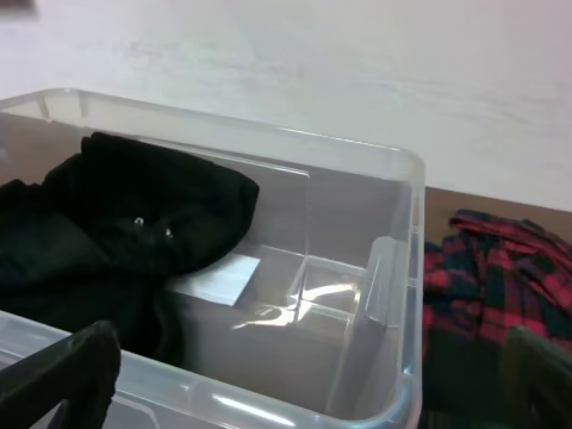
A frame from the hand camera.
How long is a straight line from the fingertips to the plaid garment at column 509, row 278?
Answer: 30.1 centimeters
side-to-side offset of the small white tag at column 215, row 285 from fingertips
Answer: left: 8.5 centimeters
Looking at the image, does the dark cloth at column 62, row 250 sit to the right of the end effector?
Answer: nope
